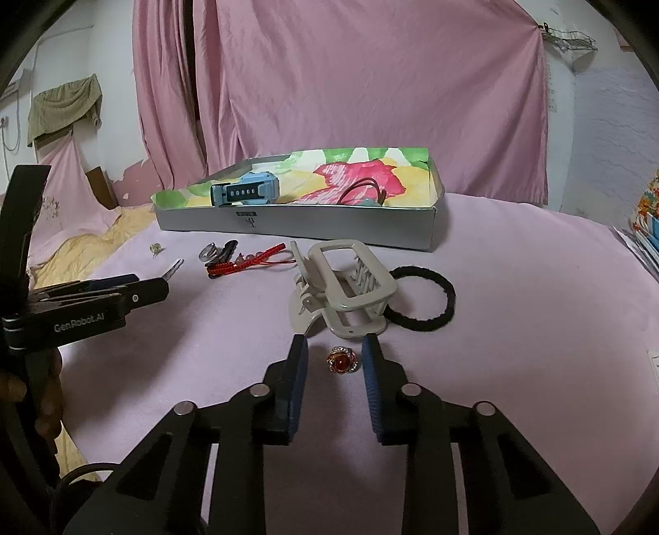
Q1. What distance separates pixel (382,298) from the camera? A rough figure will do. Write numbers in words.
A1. twelve centimetres

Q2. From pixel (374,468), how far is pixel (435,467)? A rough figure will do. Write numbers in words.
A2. five centimetres

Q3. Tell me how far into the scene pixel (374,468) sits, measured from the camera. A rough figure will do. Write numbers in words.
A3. eight centimetres

